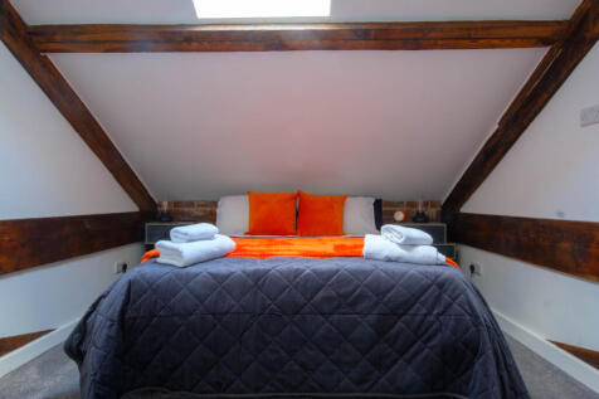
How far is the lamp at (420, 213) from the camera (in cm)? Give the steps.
Edges: (420, 200), (420, 223)
Actual span: about 20.9 cm
Span in pixels = 223 - 200 = 23 px
Focal length: about 250 px
Depth = focal length * actual span / span in pixels = 250 * 20.9 / 23 = 227.2 cm
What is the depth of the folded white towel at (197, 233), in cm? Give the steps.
Edges: (169, 236), (218, 229)
Actual span: about 26.1 cm
Span in pixels = sqrt((218 - 169)^2 + (236 - 229)^2) = 49 px
Depth = focal length * actual span / span in pixels = 250 * 26.1 / 49 = 133.2 cm
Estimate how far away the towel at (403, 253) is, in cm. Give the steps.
Edges: (363, 245), (445, 257)
Actual span: about 41.9 cm
Span in pixels = sqrt((445 - 363)^2 + (257 - 245)^2) = 83 px
Depth = focal length * actual span / span in pixels = 250 * 41.9 / 83 = 126.2 cm
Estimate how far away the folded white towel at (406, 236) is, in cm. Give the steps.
Edges: (379, 231), (433, 241)
Actual span: about 28.1 cm
Span in pixels = sqrt((433 - 379)^2 + (241 - 231)^2) = 55 px
Depth = focal length * actual span / span in pixels = 250 * 28.1 / 55 = 127.7 cm
